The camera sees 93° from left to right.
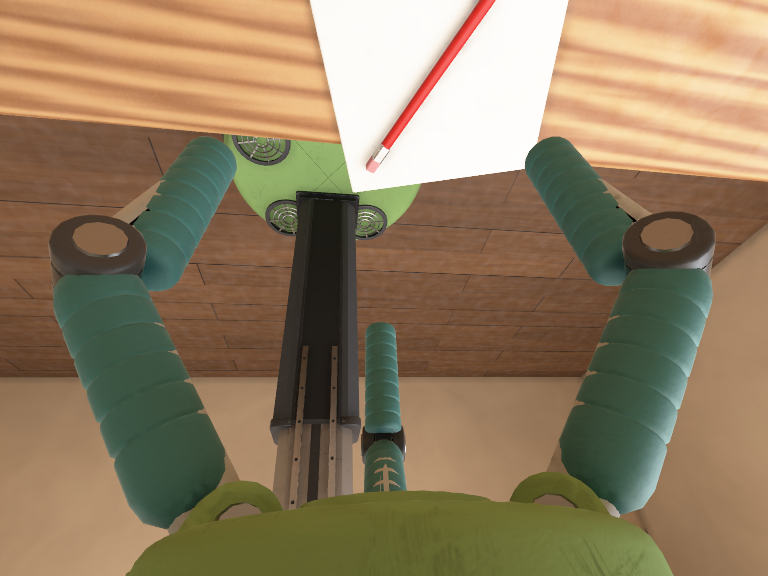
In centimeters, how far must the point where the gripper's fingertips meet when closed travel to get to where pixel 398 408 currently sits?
6.7

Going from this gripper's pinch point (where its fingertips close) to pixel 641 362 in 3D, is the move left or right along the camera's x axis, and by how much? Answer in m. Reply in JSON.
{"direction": "right", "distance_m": 0.042}

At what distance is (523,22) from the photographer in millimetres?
266

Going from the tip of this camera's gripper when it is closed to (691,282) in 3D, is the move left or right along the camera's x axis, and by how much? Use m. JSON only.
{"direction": "right", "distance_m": 0.054}

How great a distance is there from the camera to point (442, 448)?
2238mm

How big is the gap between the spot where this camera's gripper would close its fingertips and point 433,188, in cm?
125.1

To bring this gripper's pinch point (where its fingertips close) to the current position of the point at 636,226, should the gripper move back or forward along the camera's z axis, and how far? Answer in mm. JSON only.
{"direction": "back", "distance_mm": 56}

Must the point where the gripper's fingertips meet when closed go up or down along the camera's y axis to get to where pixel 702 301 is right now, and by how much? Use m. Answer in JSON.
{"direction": "down", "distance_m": 0.021}

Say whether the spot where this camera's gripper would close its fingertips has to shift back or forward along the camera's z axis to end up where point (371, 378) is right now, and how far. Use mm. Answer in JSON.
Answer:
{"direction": "forward", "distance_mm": 19}

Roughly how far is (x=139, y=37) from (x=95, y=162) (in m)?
1.182

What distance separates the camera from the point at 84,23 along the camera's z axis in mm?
254

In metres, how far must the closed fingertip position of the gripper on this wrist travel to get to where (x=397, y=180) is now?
0.251

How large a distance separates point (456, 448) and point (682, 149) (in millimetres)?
2200

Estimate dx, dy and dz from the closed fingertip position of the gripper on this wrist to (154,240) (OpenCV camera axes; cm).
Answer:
(-4.4, 1.0, -5.7)

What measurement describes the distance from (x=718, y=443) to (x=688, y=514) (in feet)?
1.436

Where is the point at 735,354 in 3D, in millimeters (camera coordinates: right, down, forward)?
(1602, 303, 1672)

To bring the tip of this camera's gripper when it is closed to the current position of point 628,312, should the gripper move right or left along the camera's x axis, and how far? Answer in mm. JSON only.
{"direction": "right", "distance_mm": 45}

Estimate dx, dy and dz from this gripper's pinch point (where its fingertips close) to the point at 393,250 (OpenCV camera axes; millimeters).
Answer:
(41, -139, 1422)

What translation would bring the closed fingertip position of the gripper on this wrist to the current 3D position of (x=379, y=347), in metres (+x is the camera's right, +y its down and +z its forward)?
(-0.001, 0.044, 0.027)

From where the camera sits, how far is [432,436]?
89.63 inches
